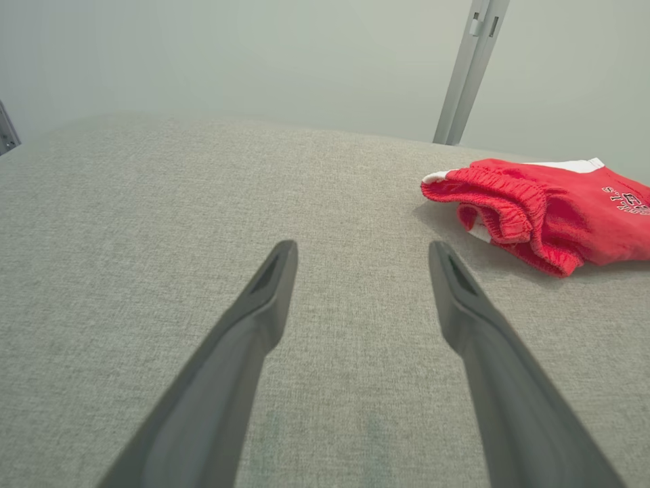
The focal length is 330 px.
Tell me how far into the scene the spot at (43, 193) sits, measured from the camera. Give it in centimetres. Approximately 27.8 centimetres
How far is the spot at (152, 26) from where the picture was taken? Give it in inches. Approximately 24.7 inches
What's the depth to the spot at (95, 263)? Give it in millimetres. Approximately 222 millimetres
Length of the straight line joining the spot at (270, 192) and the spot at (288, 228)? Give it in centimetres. Approximately 5.1 centimetres
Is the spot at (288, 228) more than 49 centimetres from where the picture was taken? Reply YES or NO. NO
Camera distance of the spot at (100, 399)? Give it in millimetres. Approximately 165 millimetres
